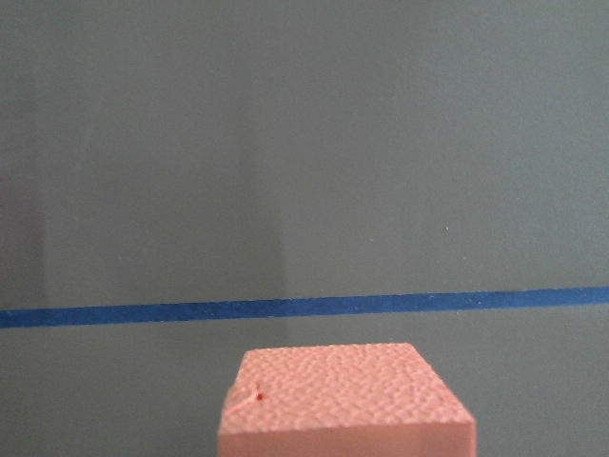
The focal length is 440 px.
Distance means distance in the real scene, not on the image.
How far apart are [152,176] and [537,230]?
220 millimetres

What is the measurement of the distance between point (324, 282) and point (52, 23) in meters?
0.210

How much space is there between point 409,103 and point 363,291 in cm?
11.1

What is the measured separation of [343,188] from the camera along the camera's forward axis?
249 millimetres

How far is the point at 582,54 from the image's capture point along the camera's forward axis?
0.258 meters

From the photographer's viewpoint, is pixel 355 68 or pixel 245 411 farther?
pixel 355 68

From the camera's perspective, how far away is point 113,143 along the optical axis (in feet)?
0.802

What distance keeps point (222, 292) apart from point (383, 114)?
13.5cm

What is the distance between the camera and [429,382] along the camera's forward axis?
11.8 centimetres

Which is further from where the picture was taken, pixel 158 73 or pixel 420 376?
pixel 158 73

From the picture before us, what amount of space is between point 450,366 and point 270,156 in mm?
155

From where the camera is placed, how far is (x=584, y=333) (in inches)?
9.93

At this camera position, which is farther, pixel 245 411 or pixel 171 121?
pixel 171 121

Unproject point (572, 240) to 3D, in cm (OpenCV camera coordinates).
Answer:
(15.4, 0.6, 25.4)

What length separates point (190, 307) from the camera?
0.796ft

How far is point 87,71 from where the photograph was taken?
24.5 centimetres

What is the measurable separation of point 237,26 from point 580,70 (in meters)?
0.201

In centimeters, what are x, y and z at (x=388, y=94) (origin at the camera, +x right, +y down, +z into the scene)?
(4.8, -7.7, 25.2)

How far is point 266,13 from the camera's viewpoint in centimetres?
25.0

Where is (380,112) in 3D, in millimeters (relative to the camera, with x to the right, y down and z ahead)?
(43, -67, 251)

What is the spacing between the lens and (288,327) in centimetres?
24.5
